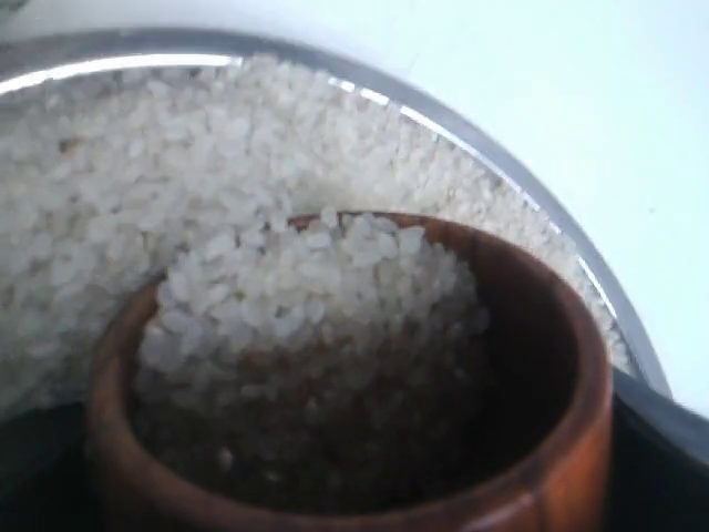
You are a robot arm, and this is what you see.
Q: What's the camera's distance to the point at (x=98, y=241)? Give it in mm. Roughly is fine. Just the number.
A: 107
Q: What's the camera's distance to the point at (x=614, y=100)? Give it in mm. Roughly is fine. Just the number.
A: 232
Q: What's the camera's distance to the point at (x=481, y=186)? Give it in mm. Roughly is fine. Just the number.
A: 156
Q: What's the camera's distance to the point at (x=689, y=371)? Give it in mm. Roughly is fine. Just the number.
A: 212
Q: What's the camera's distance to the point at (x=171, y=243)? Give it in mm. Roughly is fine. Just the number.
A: 112
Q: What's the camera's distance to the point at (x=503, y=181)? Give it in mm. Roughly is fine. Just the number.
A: 159
